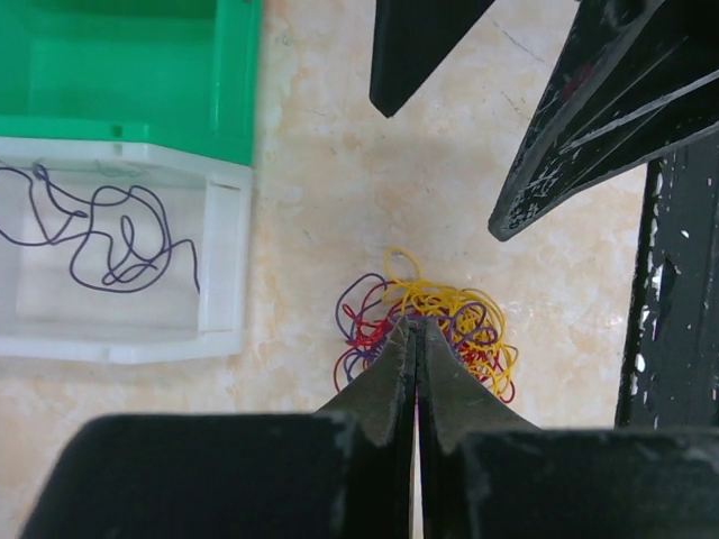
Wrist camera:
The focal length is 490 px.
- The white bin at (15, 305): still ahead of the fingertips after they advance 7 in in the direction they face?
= Nope.
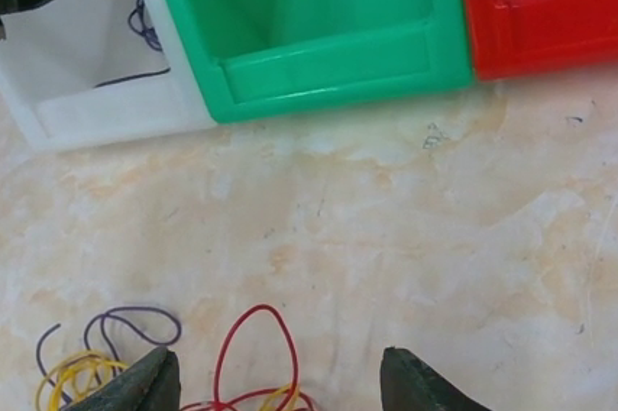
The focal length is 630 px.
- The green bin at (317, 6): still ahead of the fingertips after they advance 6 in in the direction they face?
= Yep.
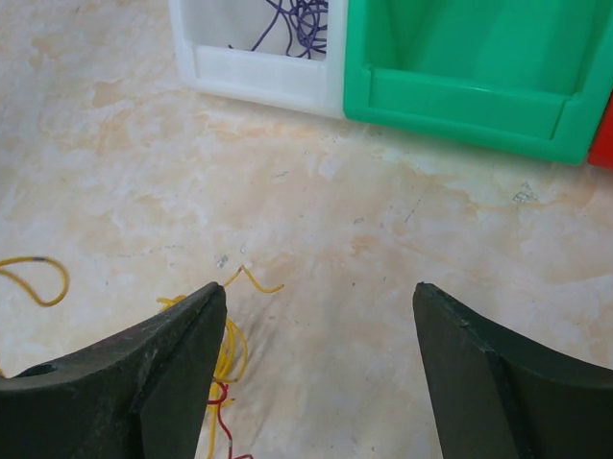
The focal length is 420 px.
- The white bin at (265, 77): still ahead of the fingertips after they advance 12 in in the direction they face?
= Nope.
